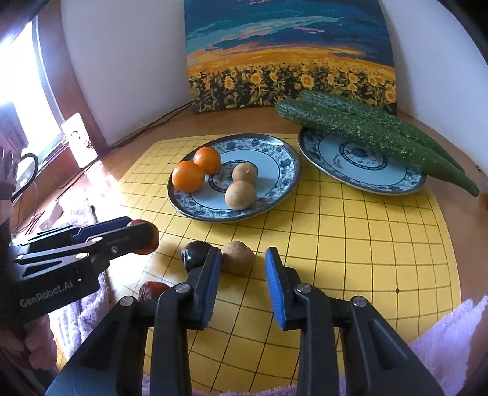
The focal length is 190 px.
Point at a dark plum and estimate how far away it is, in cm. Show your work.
Location: (193, 254)
Endpoints: (183, 266), (207, 242)
Size in pixels = √((207 − 183)² + (266 − 242)²) = 34 px
Physical size ≈ 2.4 cm
Distance = focal length × physical size ÷ size in pixels = 190 × 2.4 ÷ 34 = 13.4 cm
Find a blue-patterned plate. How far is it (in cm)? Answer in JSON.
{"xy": [274, 195], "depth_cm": 17.2}
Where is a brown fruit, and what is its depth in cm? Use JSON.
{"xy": [238, 257], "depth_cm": 12.6}
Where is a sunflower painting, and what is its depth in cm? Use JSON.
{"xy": [290, 61], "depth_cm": 30.2}
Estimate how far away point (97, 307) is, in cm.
11.2
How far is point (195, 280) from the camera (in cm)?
8.5
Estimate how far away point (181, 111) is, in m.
0.460
